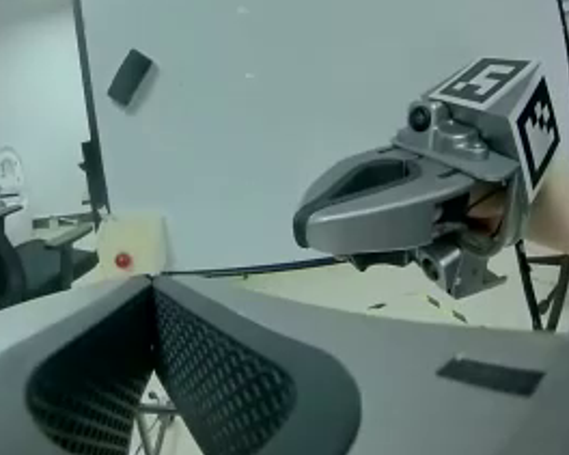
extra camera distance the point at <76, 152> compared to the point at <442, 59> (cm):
235
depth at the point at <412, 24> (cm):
63
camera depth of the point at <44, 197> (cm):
302
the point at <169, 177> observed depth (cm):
65
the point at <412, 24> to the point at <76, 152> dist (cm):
351
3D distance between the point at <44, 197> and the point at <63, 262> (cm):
250
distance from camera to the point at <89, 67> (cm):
53
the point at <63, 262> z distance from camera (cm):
123
